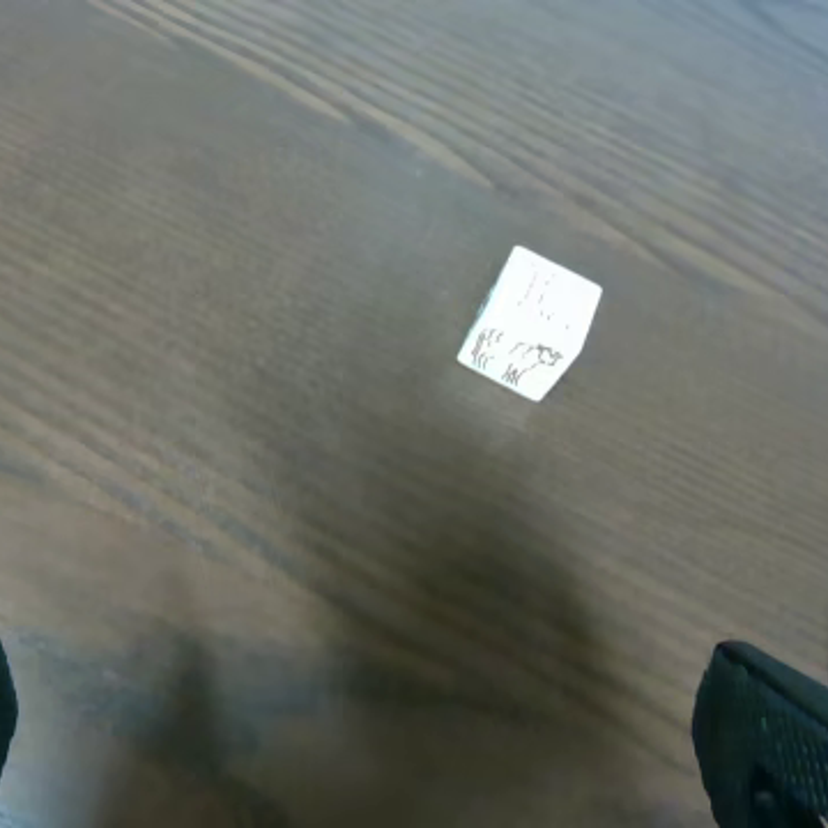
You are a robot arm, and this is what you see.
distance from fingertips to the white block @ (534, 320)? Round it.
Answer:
Estimated at 15 centimetres.
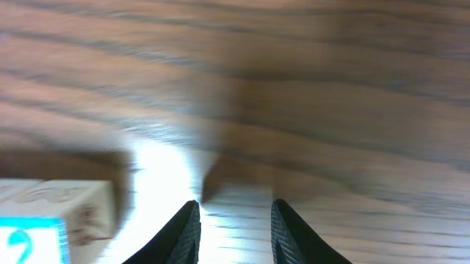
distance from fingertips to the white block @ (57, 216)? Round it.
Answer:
Estimated at 6 centimetres.
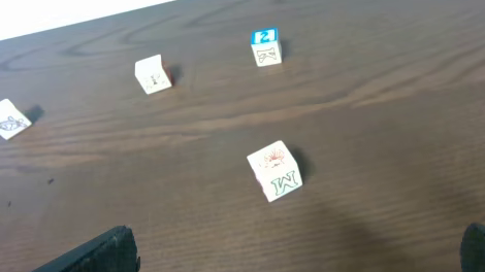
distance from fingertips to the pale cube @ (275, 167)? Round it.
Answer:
Estimated at 16 centimetres.
